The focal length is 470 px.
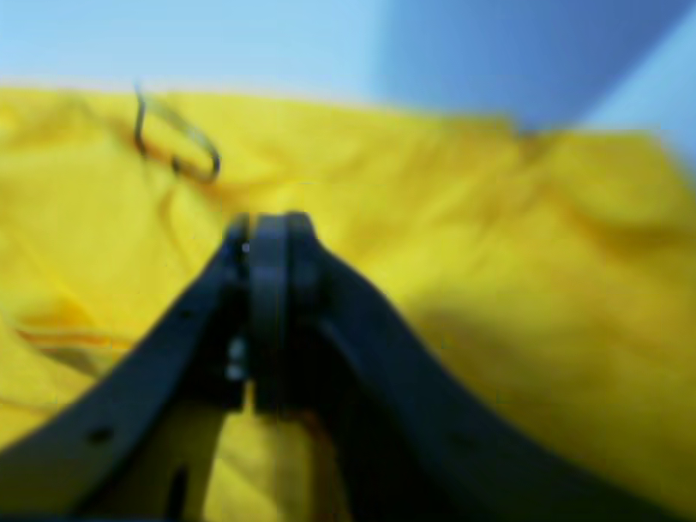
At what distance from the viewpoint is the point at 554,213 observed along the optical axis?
179 millimetres

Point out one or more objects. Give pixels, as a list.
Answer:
- t-shirt (543, 249)

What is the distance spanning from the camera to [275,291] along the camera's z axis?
0.088 m

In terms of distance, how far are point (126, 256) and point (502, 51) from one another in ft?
0.549

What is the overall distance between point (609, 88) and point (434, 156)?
0.218ft

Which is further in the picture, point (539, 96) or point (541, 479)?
point (539, 96)

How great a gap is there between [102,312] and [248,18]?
14.3 cm

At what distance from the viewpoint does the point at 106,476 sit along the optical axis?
48mm

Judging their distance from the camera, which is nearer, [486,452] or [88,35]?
[486,452]

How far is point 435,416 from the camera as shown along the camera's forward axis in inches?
2.51

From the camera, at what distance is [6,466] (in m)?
0.048

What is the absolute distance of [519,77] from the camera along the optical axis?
191 mm

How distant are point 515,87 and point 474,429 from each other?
162 mm

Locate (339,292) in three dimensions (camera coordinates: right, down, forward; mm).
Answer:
(-2, 6, 89)

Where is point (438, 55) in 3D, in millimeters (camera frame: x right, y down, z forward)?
(35, -82, 197)

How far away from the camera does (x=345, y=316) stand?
0.083 metres

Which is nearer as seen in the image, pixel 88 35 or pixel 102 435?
pixel 102 435

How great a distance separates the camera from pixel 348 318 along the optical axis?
83 mm
